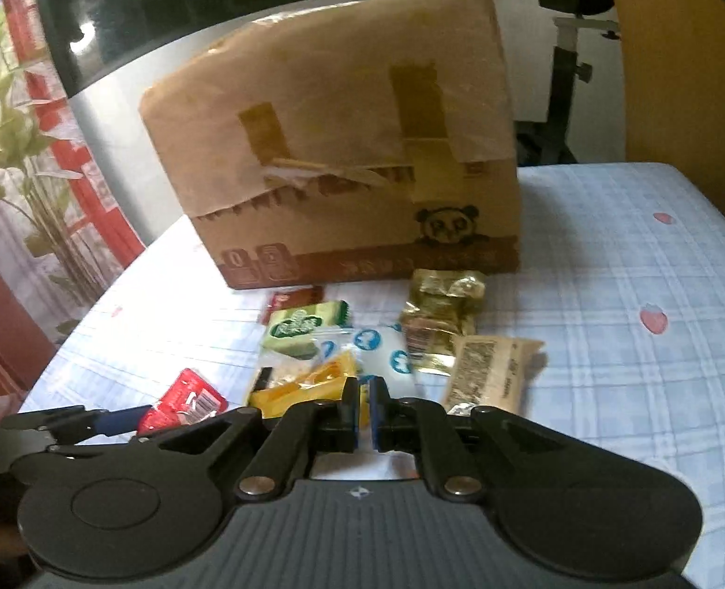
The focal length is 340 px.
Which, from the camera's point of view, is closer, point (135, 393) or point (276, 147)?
point (276, 147)

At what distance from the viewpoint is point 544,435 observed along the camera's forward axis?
0.225ft

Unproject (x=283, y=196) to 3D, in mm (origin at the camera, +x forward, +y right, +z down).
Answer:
(256, -60, -75)

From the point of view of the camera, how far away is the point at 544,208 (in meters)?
0.317

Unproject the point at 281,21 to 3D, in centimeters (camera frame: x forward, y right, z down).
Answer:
(16.0, -4.9, -16.7)

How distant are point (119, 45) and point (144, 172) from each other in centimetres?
55.4

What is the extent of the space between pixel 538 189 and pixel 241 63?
1.079 ft

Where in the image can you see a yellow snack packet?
(310,387)

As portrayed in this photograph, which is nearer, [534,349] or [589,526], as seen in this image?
[589,526]

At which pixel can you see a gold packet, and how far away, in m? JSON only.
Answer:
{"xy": [440, 313], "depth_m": 0.235}

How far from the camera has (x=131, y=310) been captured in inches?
15.56

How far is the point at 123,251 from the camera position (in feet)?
2.360

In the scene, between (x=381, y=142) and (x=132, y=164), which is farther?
(x=132, y=164)

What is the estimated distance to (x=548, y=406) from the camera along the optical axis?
6.60 inches

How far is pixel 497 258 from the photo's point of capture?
25.1 centimetres

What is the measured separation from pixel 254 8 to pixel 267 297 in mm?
1353

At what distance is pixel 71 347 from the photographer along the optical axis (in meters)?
0.381

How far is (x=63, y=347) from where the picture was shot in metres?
0.388

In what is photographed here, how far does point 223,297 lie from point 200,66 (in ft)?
0.753
